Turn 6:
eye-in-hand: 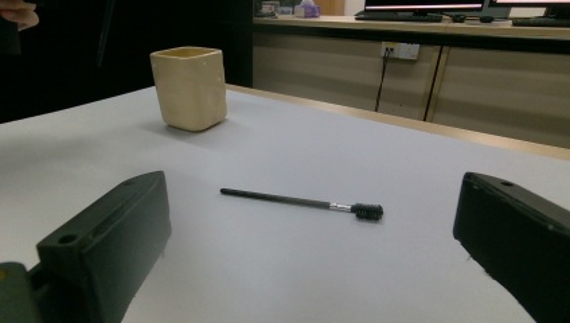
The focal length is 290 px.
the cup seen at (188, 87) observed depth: 40.1 centimetres
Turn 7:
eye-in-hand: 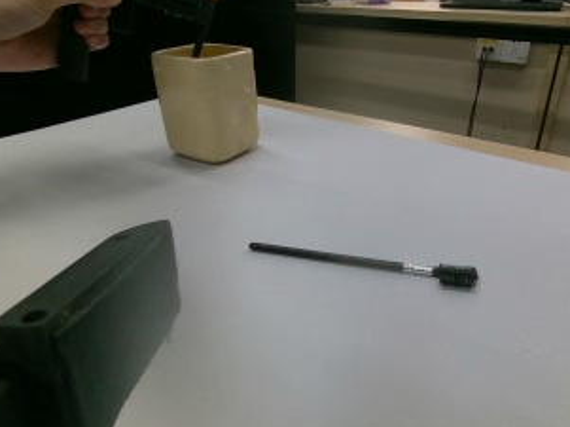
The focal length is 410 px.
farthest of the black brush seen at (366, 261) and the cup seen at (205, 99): the cup
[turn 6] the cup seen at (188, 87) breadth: 10.0 centimetres
